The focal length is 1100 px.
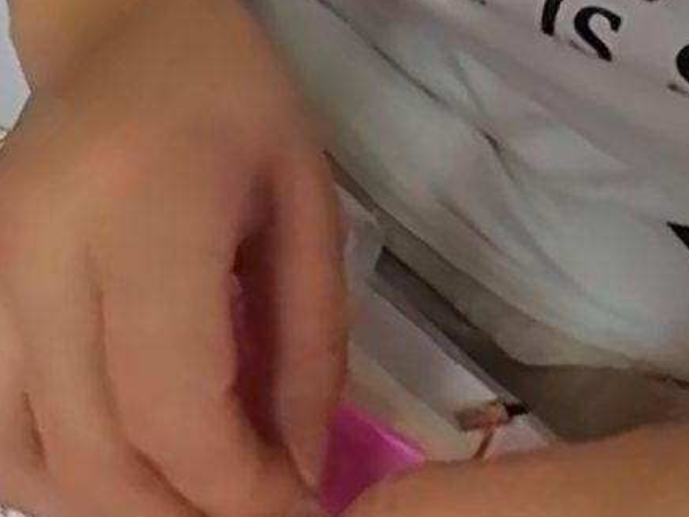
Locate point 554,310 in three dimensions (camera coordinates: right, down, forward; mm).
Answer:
(67, 17, 378)

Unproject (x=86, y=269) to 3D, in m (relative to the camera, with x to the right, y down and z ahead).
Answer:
(-0.045, 0.002, 0.189)

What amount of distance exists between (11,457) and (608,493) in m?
0.105

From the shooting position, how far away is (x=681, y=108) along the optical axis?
0.253m

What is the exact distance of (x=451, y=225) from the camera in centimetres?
37.4

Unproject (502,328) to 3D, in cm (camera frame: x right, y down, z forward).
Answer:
(5.2, 2.4, 39.3)

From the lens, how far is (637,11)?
0.238 metres

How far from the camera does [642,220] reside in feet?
1.110

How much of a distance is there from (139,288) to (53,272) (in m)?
0.019

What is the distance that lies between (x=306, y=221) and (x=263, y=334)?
0.025m

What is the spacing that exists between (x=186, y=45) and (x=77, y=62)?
2.6 cm

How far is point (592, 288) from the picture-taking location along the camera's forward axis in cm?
36.5

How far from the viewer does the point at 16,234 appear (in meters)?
0.200

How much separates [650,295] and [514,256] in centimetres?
4.1

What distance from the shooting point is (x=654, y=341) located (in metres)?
0.377

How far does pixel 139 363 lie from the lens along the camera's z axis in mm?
186

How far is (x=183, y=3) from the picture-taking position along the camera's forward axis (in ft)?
0.772
